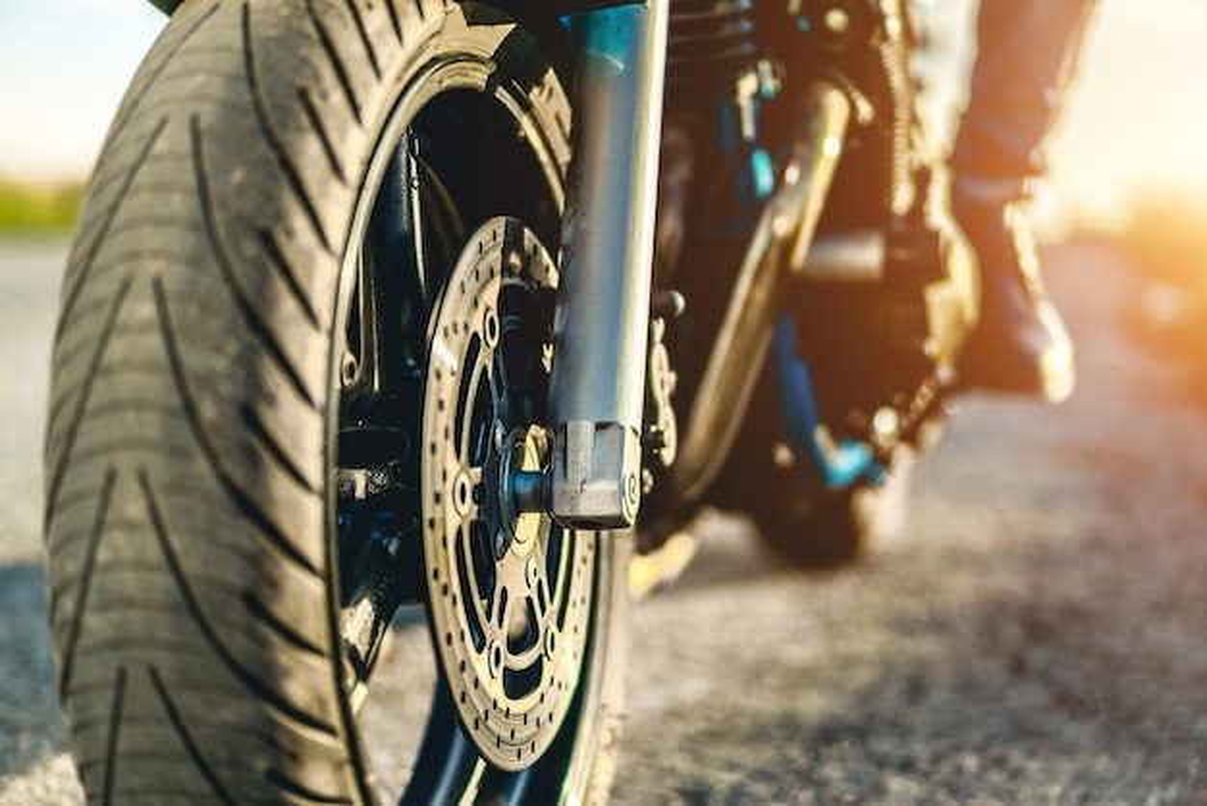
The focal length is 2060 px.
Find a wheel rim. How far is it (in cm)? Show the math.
Position in the image: (427, 490)
Endpoints: (438, 68), (479, 791)
Apparent size = sqrt((479 - 438)^2 + (791 - 68)^2) = 724 px
Real size: about 42.3 cm
Distance = focal length * real size / apparent size = 2060 * 42.3 / 724 = 120.4 cm
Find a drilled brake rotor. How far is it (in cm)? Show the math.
Position in the image: (481, 511)
Endpoints: (488, 222), (511, 766)
Apparent size = sqrt((511 - 488)^2 + (766 - 222)^2) = 544 px
Real size: about 31.9 cm
Distance = focal length * real size / apparent size = 2060 * 31.9 / 544 = 120.8 cm
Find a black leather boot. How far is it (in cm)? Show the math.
Position in the image: (1011, 303)
Endpoints: (984, 188), (1032, 394)
Apparent size = sqrt((1032 - 984)^2 + (394 - 188)^2) = 212 px
Real size: about 18.9 cm
Distance = focal length * real size / apparent size = 2060 * 18.9 / 212 = 183.7 cm
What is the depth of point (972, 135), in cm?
179.4
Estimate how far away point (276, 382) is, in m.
1.031
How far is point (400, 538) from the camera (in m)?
1.179
